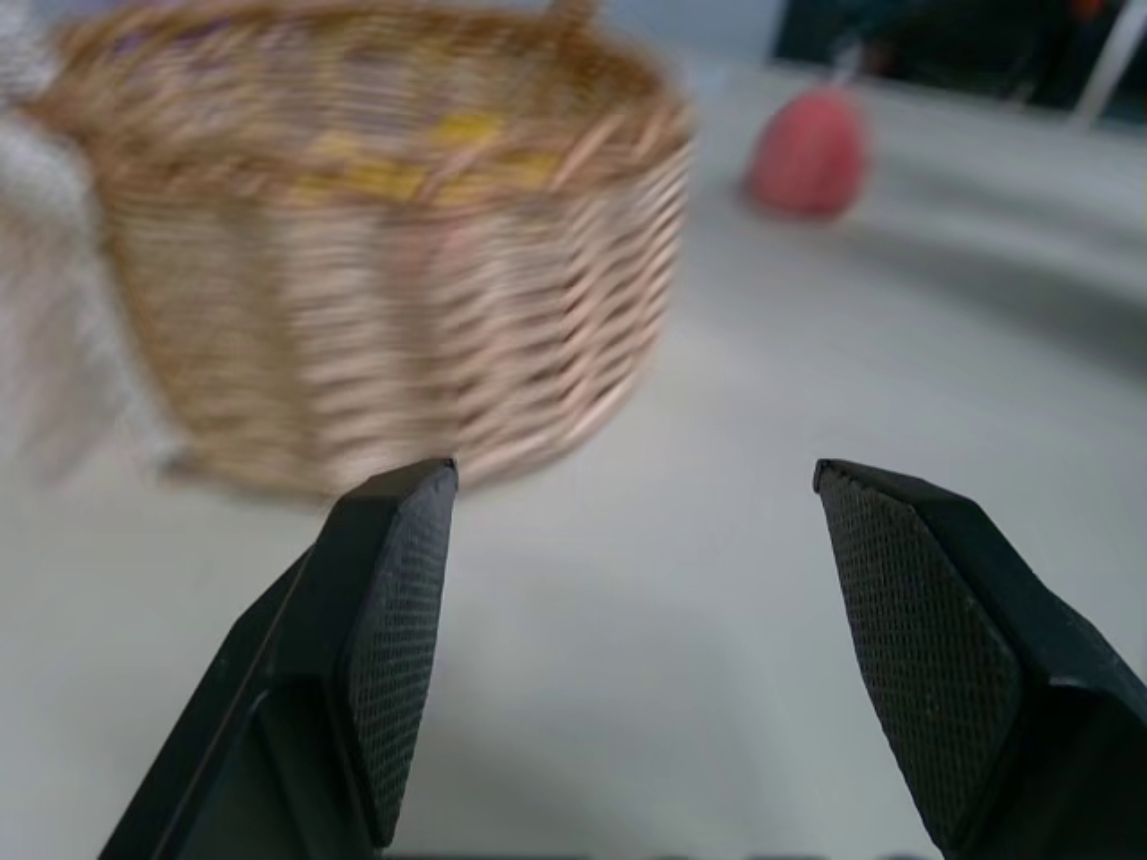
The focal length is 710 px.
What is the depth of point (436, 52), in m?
0.287
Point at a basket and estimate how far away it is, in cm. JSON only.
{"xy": [391, 215], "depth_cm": 15.5}
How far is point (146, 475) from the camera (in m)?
0.210
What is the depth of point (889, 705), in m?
0.082
